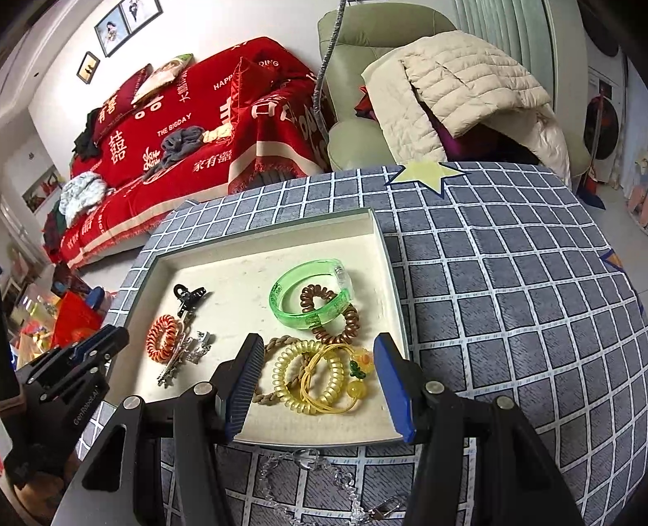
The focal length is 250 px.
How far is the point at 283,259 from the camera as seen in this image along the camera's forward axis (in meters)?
0.277

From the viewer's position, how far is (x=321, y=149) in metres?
0.920

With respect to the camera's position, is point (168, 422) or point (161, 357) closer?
point (168, 422)

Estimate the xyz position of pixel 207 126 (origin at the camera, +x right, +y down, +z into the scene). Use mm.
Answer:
(-682, -818, 1236)

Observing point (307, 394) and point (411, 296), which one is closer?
point (307, 394)

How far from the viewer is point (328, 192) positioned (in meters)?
0.351

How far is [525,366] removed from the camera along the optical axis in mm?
140

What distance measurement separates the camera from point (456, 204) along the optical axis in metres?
0.280

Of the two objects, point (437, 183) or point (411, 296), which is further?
point (437, 183)

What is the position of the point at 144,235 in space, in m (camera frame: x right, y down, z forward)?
(-1.044, -0.176, 1.214)

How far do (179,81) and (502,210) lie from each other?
179.6 cm

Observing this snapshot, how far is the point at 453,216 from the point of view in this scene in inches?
10.55

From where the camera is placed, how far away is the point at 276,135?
2.561 ft

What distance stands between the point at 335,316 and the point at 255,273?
11.9 centimetres

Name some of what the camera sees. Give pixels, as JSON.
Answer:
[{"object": "clear bead bracelet", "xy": [324, 485]}, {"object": "yellow coil ties", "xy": [304, 376]}]

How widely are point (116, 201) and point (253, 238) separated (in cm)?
148.8

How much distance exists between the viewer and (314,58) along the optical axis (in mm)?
1155

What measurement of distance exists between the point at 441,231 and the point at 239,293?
228 millimetres
